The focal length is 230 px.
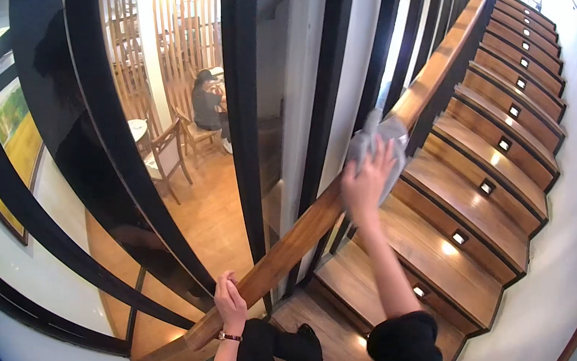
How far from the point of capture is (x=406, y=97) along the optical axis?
476mm

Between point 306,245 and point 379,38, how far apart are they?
17.39 inches

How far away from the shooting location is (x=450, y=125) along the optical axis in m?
1.155

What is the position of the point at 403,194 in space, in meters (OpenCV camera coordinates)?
(0.629, 0.083, 1.136)

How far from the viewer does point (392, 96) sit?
1.775ft

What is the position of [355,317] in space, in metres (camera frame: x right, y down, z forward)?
(0.357, 0.751, 1.042)

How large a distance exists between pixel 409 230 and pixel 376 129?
0.895 metres

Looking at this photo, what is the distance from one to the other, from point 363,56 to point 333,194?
296 millimetres

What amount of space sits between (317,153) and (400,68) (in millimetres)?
338

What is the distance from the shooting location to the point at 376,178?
0.424 meters

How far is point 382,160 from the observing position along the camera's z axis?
0.434 metres

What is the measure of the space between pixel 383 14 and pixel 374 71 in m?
0.121

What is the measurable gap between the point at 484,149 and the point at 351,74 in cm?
128.3

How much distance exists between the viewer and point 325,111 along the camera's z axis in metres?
0.360

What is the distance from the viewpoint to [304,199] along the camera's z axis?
0.538 meters

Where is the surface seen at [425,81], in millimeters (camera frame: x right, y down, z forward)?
(354, -253, 470)

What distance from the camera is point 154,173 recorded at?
7.587ft

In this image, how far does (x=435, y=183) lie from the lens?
1059 mm
